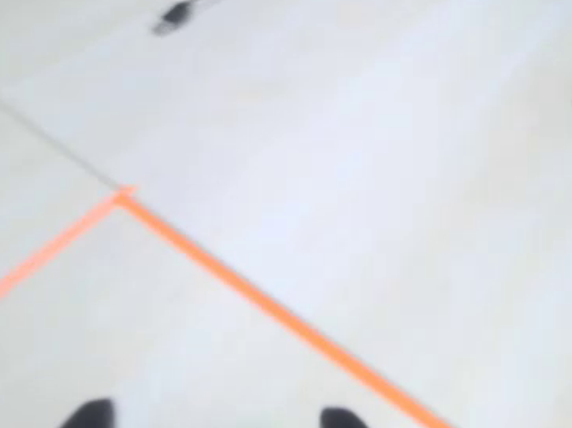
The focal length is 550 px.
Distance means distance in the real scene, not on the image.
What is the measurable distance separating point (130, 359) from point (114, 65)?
246 millimetres

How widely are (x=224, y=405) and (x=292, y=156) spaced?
0.555 ft

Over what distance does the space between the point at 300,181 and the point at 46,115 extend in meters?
0.180

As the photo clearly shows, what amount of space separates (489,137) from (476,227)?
7.6cm

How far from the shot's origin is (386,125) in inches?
14.59

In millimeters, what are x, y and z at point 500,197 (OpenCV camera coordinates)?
(119, -8, 328)

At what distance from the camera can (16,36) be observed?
42.4 centimetres

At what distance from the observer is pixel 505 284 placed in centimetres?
28.7

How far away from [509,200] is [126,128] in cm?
23.8

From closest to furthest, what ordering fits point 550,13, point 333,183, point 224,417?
point 224,417
point 333,183
point 550,13

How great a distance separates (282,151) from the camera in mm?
353

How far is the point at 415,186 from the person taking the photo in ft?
1.095

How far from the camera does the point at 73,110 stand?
1.207ft

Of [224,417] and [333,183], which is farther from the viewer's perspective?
[333,183]

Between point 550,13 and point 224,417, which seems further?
point 550,13

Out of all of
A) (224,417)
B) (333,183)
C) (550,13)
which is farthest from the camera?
(550,13)

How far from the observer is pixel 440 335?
0.874 feet

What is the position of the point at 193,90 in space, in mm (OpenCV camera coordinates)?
(-66, -88, 392)

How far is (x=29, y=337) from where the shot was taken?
0.818 feet

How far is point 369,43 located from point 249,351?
0.890 ft

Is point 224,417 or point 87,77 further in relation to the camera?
point 87,77

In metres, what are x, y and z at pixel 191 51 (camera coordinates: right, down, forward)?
(-0.073, -0.124, 0.424)

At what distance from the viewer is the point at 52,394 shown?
231mm
